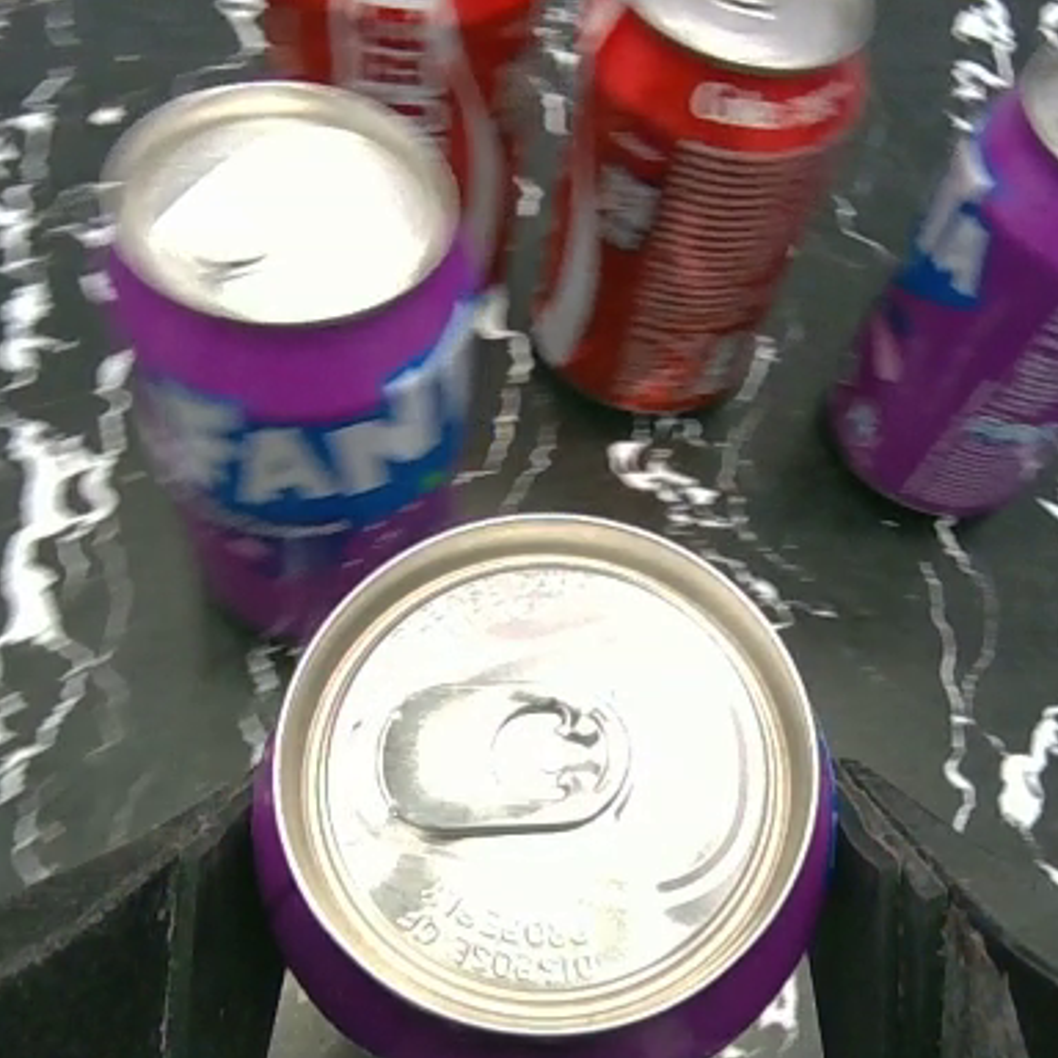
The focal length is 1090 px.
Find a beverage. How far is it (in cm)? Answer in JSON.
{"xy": [717, 111], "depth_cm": 22.1}
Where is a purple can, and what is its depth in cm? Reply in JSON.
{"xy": [546, 783], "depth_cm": 10.5}
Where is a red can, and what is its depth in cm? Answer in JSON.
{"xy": [436, 53], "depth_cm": 23.1}
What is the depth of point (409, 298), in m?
0.18
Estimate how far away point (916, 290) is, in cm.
26.4
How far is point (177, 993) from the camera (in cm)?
10.2
